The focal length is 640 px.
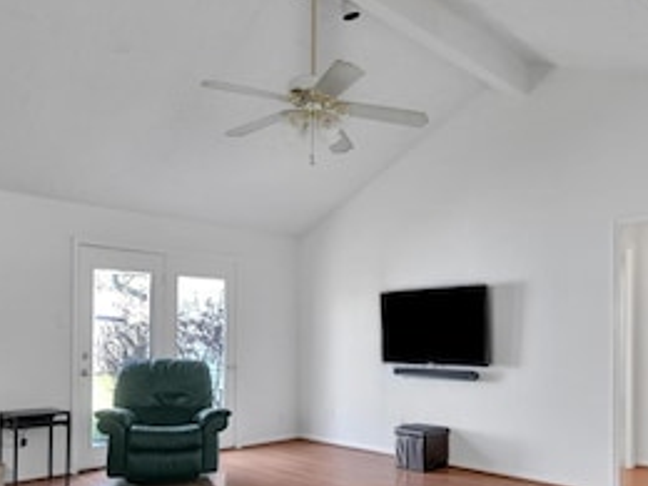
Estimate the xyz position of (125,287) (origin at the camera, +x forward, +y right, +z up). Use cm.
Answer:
(608, -185, -47)

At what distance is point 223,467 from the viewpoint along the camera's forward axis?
564cm

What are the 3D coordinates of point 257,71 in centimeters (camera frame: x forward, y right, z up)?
(487, -46, 118)

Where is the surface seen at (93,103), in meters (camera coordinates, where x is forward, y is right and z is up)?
(4.77, -1.61, 0.93)

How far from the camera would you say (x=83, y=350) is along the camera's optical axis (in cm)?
568

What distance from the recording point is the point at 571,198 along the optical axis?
5126 mm

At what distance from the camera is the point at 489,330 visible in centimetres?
550

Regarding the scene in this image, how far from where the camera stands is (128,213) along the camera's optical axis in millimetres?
6145

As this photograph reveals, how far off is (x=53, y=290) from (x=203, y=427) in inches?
72.2

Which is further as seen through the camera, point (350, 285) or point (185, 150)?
point (350, 285)

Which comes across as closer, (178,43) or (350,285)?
(178,43)

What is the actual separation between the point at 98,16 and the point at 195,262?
2932mm

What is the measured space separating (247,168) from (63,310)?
6.75 ft

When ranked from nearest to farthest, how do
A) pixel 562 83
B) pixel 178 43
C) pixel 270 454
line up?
pixel 178 43 → pixel 562 83 → pixel 270 454

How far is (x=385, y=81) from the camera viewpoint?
5.34m

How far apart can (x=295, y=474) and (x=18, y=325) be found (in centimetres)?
263

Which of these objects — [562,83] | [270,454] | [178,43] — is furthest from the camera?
[270,454]

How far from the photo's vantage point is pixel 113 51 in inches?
172

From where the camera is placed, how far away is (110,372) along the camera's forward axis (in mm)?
5836

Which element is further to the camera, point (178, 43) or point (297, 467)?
point (297, 467)

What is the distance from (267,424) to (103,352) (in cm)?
204

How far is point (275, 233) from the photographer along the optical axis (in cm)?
732

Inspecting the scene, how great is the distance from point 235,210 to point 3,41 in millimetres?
2887
